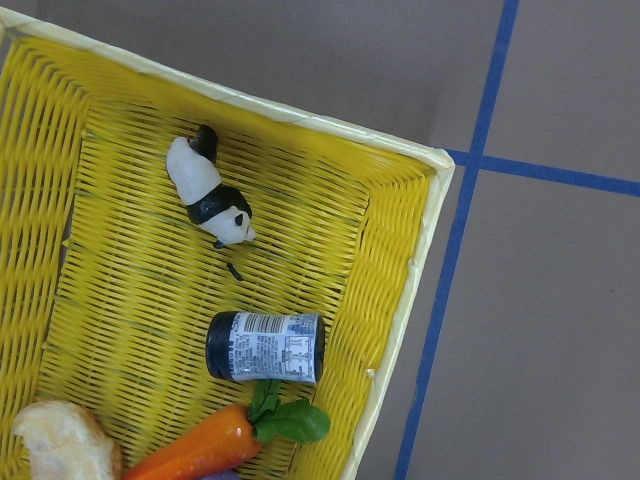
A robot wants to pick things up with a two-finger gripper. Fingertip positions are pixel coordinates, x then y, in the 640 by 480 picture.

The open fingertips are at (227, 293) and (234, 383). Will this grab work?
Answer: Yes

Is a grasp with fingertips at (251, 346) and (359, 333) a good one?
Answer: No

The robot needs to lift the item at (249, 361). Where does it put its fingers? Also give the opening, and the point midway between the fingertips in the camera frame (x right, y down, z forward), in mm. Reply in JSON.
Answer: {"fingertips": [[256, 389], [266, 289]], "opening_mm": 78, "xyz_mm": [-43, 75, 339]}

